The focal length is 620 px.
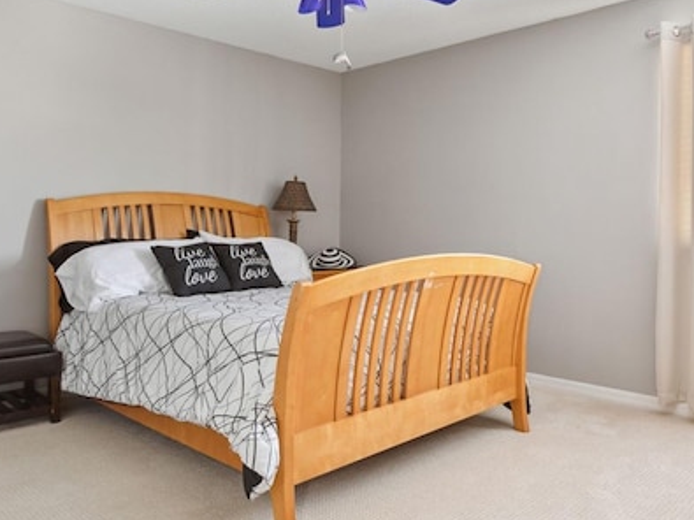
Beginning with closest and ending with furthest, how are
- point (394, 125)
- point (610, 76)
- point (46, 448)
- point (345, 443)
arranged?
point (345, 443)
point (46, 448)
point (610, 76)
point (394, 125)

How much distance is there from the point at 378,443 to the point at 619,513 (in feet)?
2.98

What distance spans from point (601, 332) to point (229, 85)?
10.2 feet

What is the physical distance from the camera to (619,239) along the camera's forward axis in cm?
359

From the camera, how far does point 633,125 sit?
3.49m

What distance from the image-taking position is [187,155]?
443cm

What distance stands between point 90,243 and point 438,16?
2.51 m

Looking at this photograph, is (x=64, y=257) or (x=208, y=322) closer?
(x=208, y=322)

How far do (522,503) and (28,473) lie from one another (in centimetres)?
203

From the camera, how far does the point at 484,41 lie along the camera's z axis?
167 inches

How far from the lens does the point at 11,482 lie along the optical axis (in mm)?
2656

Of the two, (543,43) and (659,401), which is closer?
(659,401)

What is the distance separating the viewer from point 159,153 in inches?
169

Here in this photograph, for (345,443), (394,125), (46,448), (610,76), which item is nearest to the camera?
(345,443)

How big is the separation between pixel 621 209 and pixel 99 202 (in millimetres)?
3168

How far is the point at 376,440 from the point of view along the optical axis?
2435 millimetres

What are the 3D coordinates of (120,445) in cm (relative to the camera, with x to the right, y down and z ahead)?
(-106, 87, 306)

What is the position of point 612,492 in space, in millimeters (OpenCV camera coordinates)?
(1027, 898, 2358)

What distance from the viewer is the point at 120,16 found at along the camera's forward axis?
4.06 m

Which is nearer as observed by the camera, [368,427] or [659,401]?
[368,427]

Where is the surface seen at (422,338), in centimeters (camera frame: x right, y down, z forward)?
(32, 33, 261)

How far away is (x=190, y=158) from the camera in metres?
4.45

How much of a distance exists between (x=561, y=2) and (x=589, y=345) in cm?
207
